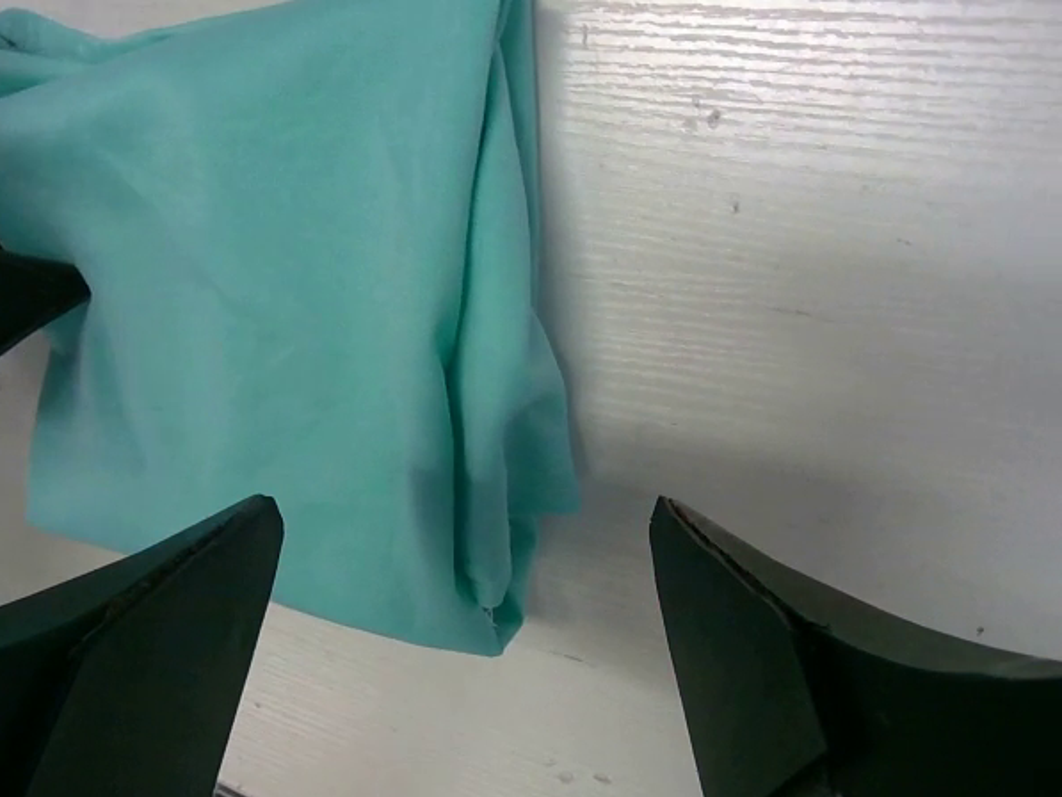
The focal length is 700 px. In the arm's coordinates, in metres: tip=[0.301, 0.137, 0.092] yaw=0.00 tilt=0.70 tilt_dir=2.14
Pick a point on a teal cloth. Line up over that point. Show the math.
Teal cloth: at (285, 191)
Where the gripper would land: (569, 428)
Error right in the image: about -0.088 m
Error up in the image: about 0.068 m
Image right, in the arm's axes = (cos(yaw), sin(yaw)) = (cos(0.00), sin(0.00)) = (1.000, 0.000)
Image up, in the arm's axes = (-sin(yaw), cos(yaw)) = (0.000, 1.000)
Move = error right * image right + error up * image up = -0.088 * (1.000, 0.000) + 0.068 * (0.000, 1.000) = (-0.088, 0.068) m
Target = tip + move = (0.301, 0.137) + (-0.088, 0.068) = (0.213, 0.205) m
Distance to move = sqrt((-0.088)^2 + 0.068^2) = 0.111 m
Lined up already (within 0.02 m)? 0.111 >= 0.02, so no
